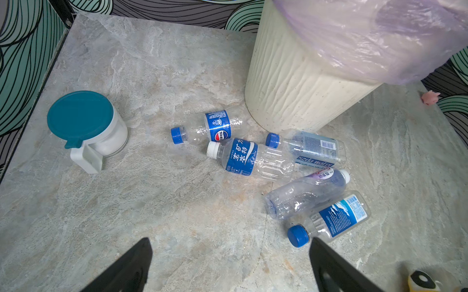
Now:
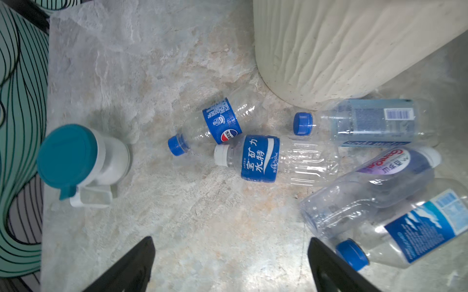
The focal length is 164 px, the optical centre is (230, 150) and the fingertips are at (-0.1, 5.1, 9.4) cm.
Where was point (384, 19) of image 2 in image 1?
[319, 81]
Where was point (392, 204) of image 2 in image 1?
[324, 200]
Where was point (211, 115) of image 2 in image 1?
[212, 117]
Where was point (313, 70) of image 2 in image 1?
[283, 104]
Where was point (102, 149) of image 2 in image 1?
[115, 119]
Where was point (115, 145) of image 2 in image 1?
[121, 123]
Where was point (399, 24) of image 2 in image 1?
[325, 86]
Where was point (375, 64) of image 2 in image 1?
[315, 107]
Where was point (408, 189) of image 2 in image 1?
[332, 192]
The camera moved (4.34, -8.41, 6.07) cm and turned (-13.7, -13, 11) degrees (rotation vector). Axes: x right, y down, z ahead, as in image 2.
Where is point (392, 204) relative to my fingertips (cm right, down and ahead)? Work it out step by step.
In image 1: (324, 200)
Lens distortion: small
Corrected for the turn = (324, 200) rotated by (13.7, 13, -11) degrees = (383, 139)
Parallax in y = 139 - 204 = -65 px
Pixels from centre = 139 - 150 = -11 px
Depth = (focal length * move down - pixels from centre * move ahead) / parallax = (164 * (-8.41) - (-11) * 6.07) / (-65) = (-1379.24 - (-66.77)) / (-65) = -1312.47 / (-65) = 20.2 cm
Right of the camera ≈ 20.0 cm
Down from the camera ≈ 6.3 cm
From the fingertips = (right, down, depth) - fingertips = (20.0, 6.3, 20.2) - (-0.1, 5.1, 9.4) = (20.1, 1.2, 10.8) cm
Between the fingers? no
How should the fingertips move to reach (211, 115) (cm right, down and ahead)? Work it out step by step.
In image 1: (212, 117)
Lens distortion: small
Corrected for the turn = (212, 117) rotated by (13.7, 13, -11) degrees = (239, 74)
Parallax in y = 74 - 115 = -41 px
Pixels from centre = 74 - 150 = -76 px
Depth = (focal length * move down - pixels from centre * move ahead) / parallax = (164 * (-8.41) - (-76) * 6.07) / (-41) = (-1379.24 - (-461.32)) / (-41) = -917.92 / (-41) = 22.4 cm
Right of the camera ≈ -2.6 cm
Down from the camera ≈ -4.4 cm
From the fingertips = (right, down, depth) - fingertips = (-2.6, -4.4, 22.4) - (-0.1, 5.1, 9.4) = (-2.5, -9.5, 13.0) cm
Between the fingers? no
